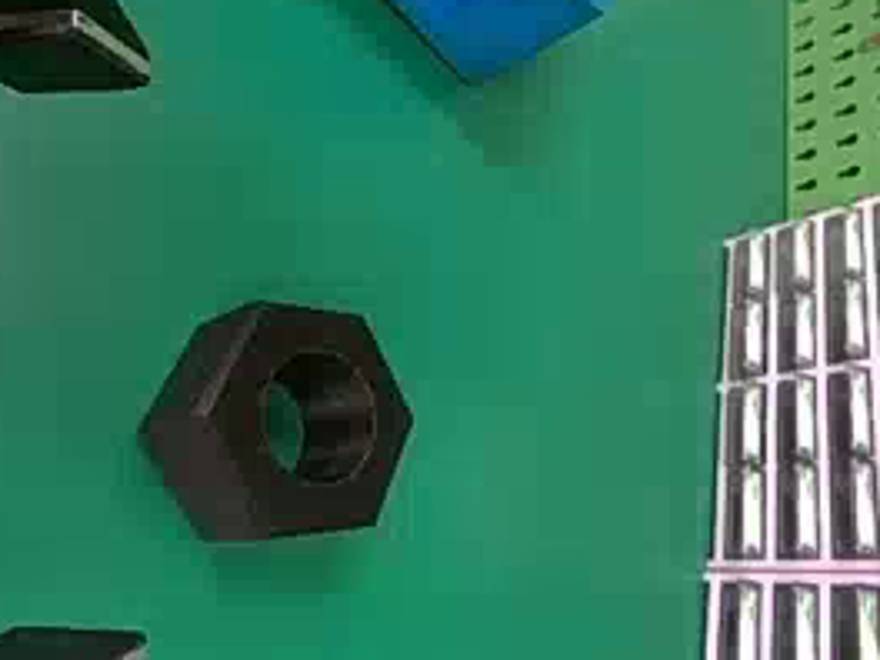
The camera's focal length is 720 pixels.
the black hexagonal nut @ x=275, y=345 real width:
99 millimeters
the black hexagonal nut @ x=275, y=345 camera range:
265 millimeters
